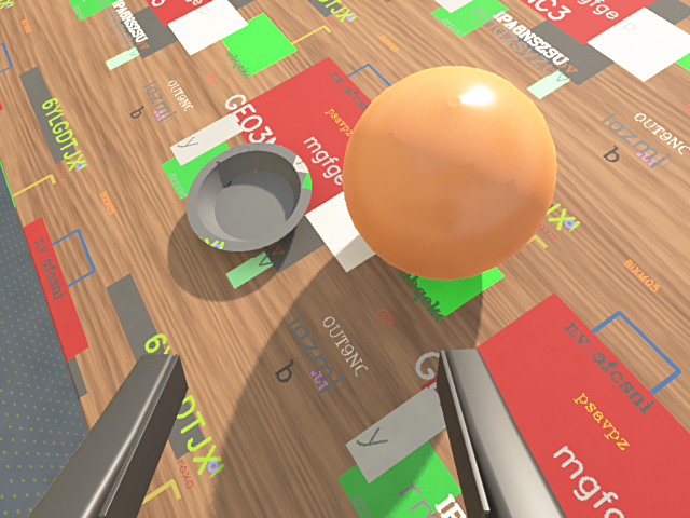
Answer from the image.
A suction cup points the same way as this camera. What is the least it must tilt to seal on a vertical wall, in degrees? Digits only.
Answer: 64
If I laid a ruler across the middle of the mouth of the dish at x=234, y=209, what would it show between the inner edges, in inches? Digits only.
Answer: 1.9
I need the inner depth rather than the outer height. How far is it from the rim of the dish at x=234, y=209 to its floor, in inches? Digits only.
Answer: 0.3
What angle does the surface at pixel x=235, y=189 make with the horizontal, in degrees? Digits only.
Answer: 0
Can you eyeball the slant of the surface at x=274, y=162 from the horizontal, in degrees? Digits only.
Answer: 58
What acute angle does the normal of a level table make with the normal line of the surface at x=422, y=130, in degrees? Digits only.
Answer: 23
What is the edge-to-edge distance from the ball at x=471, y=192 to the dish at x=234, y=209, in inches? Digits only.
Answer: 0.9
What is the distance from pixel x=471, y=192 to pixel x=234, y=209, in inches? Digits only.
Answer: 4.6
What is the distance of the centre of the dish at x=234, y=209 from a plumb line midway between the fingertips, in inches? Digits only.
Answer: 3.8
